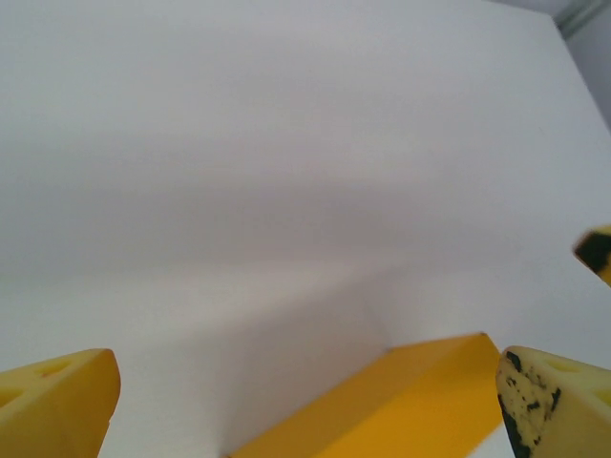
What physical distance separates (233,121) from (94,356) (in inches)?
10.40

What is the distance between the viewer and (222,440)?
23.7cm

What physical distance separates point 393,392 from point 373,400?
13mm

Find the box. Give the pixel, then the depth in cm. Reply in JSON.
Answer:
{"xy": [401, 405], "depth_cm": 20.0}

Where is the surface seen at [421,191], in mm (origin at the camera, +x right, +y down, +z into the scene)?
(119, -38, 373)

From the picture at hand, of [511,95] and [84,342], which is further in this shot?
[511,95]

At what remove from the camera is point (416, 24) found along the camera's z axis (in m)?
0.47

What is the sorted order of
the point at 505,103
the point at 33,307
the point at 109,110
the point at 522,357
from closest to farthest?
the point at 522,357 < the point at 33,307 < the point at 109,110 < the point at 505,103

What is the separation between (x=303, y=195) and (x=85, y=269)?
0.564ft

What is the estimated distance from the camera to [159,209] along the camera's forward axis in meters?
0.27

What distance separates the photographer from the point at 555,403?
2.92 inches

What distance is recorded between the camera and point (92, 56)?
295 millimetres

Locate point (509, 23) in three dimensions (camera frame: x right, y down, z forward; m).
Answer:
(0.311, -0.309, 0.557)

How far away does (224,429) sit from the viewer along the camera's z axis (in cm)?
24.0

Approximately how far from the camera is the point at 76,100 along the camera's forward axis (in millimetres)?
279

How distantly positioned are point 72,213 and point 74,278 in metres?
0.04

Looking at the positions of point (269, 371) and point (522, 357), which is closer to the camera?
point (522, 357)

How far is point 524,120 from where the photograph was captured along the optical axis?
1.585ft
